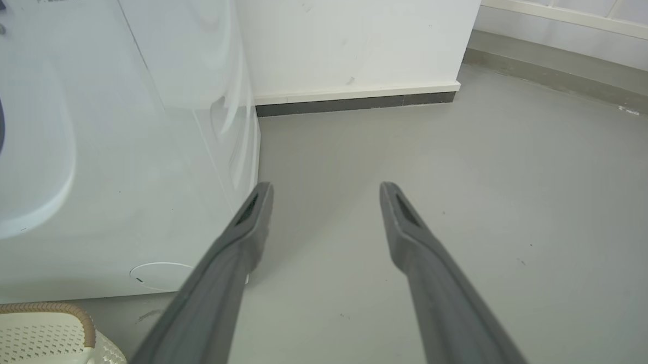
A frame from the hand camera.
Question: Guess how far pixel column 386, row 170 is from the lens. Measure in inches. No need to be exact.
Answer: 29 in

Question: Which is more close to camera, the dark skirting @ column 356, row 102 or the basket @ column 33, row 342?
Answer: The basket

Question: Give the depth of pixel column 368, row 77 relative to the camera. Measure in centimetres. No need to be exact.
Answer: 87 cm

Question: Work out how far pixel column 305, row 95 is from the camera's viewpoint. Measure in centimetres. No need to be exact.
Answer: 89 cm

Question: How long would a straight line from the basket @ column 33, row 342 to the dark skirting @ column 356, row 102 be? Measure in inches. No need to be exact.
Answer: 37 in

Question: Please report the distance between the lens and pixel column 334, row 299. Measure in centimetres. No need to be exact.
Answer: 50 cm

